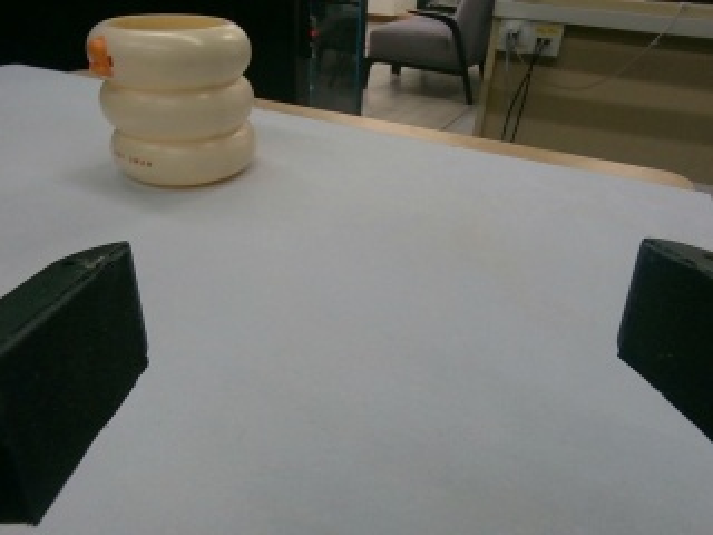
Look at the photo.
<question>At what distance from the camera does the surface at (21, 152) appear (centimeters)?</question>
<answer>37.4 centimeters</answer>
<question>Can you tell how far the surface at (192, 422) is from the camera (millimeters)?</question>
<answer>170 millimeters</answer>
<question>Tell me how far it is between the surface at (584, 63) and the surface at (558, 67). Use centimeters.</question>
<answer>7.0 centimeters</answer>
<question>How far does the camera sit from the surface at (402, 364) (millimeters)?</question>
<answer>200 millimeters</answer>
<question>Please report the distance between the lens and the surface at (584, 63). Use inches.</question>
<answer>53.9 inches</answer>
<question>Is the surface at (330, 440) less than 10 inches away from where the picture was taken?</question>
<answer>yes</answer>
